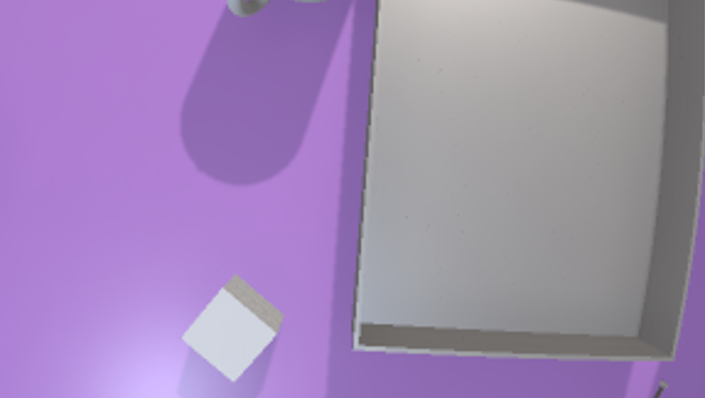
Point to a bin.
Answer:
(529, 128)

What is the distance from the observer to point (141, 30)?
38.5 cm

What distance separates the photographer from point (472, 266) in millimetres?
397

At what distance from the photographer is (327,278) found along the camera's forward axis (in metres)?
0.399

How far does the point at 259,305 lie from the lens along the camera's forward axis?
0.375m

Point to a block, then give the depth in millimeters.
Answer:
(234, 327), 352 millimeters

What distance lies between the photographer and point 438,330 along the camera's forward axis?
0.392 meters

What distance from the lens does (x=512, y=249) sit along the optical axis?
1.302 feet

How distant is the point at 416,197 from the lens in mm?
393

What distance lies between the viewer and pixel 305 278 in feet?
1.307
